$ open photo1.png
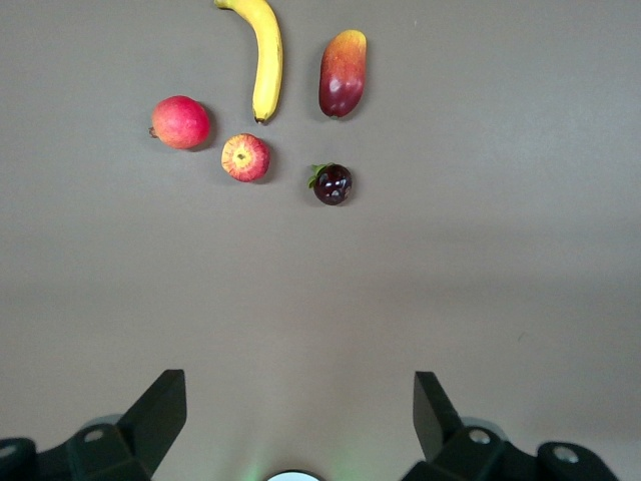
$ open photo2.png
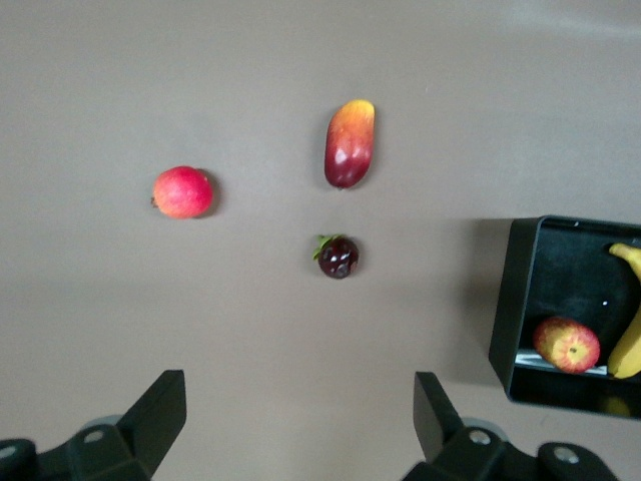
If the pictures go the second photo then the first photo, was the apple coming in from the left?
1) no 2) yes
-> 1) no
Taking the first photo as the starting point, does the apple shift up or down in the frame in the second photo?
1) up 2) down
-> 2) down
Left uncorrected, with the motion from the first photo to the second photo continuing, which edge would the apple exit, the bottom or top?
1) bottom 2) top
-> 1) bottom
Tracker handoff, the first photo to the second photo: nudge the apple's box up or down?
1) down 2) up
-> 1) down
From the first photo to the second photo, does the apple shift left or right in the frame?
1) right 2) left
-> 1) right
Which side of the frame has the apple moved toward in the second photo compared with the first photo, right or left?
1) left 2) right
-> 2) right
